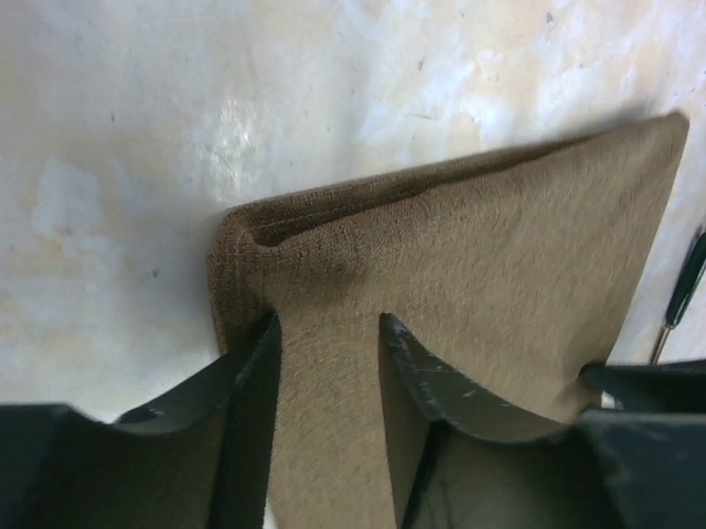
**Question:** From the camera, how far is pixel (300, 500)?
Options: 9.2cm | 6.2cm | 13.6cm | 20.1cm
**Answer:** 20.1cm

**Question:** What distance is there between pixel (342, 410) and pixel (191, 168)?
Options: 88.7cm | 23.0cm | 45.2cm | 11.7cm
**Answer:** 11.7cm

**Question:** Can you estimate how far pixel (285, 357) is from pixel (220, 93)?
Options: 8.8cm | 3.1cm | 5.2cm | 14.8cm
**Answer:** 8.8cm

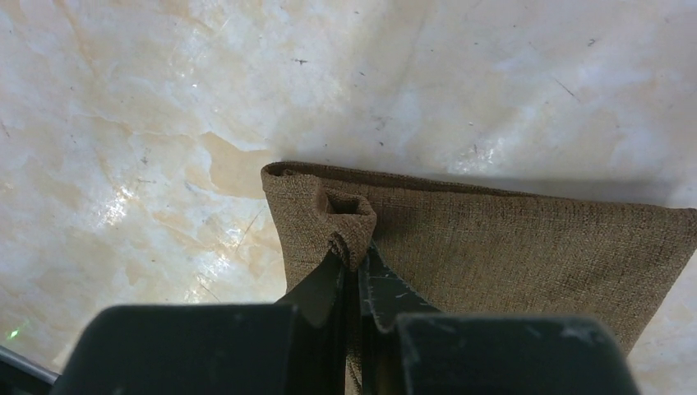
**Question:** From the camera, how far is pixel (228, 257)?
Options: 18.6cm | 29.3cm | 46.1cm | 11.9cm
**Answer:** 18.6cm

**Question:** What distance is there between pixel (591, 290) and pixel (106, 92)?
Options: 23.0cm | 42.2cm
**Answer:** 23.0cm

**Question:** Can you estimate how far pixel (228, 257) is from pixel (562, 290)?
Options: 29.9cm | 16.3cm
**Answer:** 16.3cm

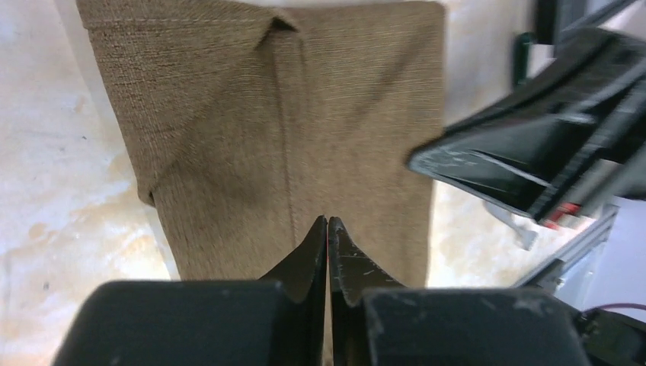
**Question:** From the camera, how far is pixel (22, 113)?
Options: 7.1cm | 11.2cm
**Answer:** 11.2cm

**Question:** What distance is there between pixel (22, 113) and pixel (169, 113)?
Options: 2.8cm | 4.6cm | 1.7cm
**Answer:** 4.6cm

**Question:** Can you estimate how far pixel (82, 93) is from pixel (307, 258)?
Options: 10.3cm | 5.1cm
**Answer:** 10.3cm

